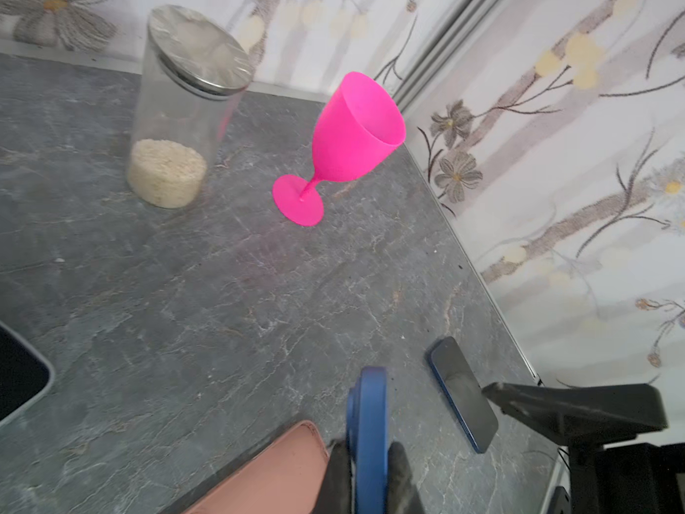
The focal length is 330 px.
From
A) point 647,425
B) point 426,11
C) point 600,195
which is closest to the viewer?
point 647,425

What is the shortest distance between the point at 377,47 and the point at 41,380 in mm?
648

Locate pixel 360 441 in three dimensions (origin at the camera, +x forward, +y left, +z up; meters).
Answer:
(0.077, -0.005, -0.041)

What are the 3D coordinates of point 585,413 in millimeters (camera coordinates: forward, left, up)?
(151, -121, -73)

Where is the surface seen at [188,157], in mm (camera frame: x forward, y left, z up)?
(303, 132, 81)

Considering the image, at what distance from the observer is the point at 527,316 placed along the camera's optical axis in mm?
683

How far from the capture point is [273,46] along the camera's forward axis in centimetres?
51.4

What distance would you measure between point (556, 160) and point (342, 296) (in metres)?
0.485

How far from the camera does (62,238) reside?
0.287m

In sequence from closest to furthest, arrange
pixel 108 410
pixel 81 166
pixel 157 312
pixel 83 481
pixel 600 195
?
pixel 83 481 → pixel 108 410 → pixel 157 312 → pixel 81 166 → pixel 600 195

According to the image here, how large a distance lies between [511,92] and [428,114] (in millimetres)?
181

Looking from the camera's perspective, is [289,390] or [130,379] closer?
[130,379]

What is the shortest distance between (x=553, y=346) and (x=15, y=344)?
797 millimetres

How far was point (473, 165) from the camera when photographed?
70.1 cm

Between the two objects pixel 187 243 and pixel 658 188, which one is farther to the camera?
pixel 658 188

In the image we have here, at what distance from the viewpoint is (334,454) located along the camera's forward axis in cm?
8.4

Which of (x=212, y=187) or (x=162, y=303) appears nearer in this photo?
(x=162, y=303)

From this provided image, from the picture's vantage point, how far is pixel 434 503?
14.33 inches

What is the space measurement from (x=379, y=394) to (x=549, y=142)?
2.219 feet

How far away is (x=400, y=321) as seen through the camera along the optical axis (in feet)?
1.525

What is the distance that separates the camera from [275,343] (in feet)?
1.136

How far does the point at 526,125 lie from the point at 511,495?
1.938ft

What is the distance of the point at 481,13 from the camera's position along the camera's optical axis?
61.7 cm
